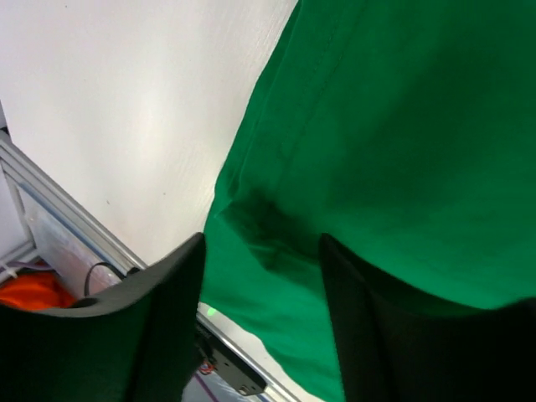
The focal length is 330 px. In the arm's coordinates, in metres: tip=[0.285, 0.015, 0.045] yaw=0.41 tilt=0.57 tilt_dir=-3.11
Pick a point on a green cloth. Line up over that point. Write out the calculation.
Green cloth: at (386, 137)
Where the gripper would land: (291, 206)
Gap right in the picture ≈ 0.037 m
Gap up in the picture ≈ 0.050 m
Picture right, in the arm's axes = (cos(yaw), sin(yaw)) = (cos(0.41), sin(0.41)) = (0.917, 0.399)
Picture up, in the arm's axes = (-sin(yaw), cos(yaw)) = (-0.399, 0.917)
Move = gap right * picture right + gap up * picture up = 0.037 * (0.917, 0.399) + 0.050 * (-0.399, 0.917) = (0.014, 0.061) m
Goal = tip + move = (0.285, 0.015) + (0.014, 0.061) = (0.299, 0.076) m
Distance to move = sqrt(0.014^2 + 0.061^2) = 0.063 m
Lined up before moving (within 0.02 m)? 0.063 >= 0.02, so no
